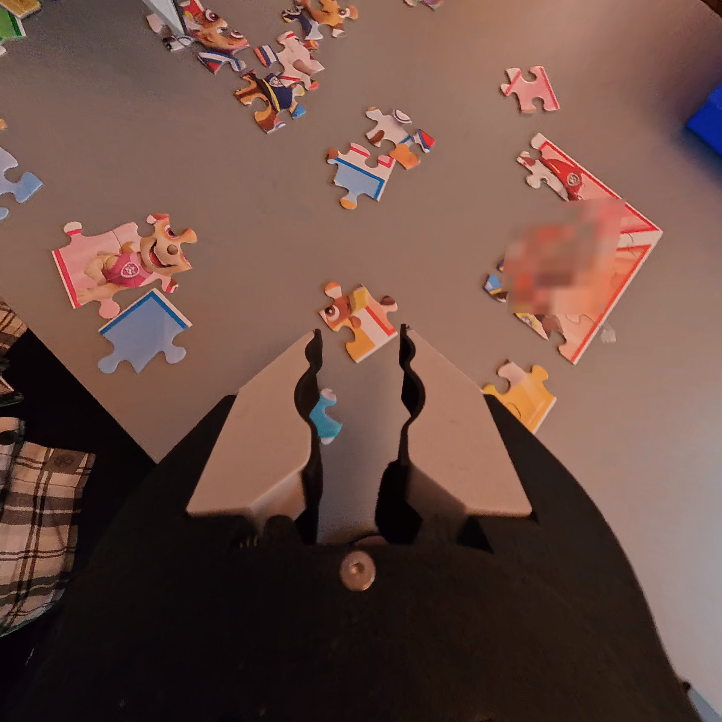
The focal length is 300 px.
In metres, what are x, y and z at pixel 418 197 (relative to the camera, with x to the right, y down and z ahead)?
(0.040, -0.112, 0.208)

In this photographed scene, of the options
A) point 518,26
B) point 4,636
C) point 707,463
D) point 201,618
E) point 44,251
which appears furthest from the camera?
point 4,636

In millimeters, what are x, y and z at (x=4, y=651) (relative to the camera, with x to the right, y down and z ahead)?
(-336, 274, 286)

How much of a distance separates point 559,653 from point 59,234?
0.880 ft

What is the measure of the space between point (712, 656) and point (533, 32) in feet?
1.468

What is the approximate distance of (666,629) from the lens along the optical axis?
0.173 m

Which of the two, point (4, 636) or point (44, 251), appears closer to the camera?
point (44, 251)

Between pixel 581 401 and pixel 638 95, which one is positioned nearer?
pixel 581 401

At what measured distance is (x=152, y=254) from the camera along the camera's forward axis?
0.592ft

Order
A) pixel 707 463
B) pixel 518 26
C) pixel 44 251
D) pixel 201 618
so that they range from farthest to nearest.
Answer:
pixel 518 26
pixel 707 463
pixel 44 251
pixel 201 618

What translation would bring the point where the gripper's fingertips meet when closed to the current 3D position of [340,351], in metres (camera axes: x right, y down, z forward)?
(-0.013, 0.009, 0.031)

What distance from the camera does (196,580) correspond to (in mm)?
48

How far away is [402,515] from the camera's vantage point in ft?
0.553

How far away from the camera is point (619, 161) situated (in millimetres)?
233

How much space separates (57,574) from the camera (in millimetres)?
264

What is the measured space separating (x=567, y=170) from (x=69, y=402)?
0.458 meters

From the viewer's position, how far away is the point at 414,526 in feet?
0.549

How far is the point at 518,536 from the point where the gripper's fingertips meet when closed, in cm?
11.0

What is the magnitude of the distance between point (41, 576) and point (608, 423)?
1.495 feet

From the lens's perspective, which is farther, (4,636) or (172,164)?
(4,636)

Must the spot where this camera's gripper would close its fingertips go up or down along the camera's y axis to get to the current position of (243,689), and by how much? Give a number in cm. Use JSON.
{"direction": "down", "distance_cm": 5.6}

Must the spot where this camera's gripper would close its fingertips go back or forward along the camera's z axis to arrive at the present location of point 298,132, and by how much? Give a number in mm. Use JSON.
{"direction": "forward", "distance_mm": 54}

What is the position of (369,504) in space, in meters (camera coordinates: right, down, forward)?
(0.005, 0.080, 0.169)

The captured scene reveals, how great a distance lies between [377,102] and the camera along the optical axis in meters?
0.219

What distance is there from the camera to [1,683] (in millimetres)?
280

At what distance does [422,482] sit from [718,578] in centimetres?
25.1

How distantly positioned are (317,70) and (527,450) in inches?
11.03
